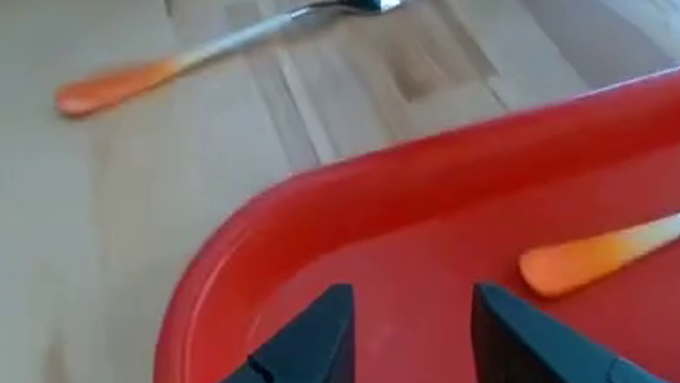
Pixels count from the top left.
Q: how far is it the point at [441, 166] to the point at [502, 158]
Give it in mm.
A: about 24 millimetres
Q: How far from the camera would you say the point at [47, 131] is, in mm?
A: about 276 millimetres
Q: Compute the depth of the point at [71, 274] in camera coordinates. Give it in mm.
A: about 228 millimetres
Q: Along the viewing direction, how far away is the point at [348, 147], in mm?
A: about 247 millimetres
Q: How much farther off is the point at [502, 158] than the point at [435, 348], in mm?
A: about 29 millimetres
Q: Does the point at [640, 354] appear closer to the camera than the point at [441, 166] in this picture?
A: yes
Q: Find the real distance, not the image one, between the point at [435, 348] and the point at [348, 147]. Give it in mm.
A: about 93 millimetres
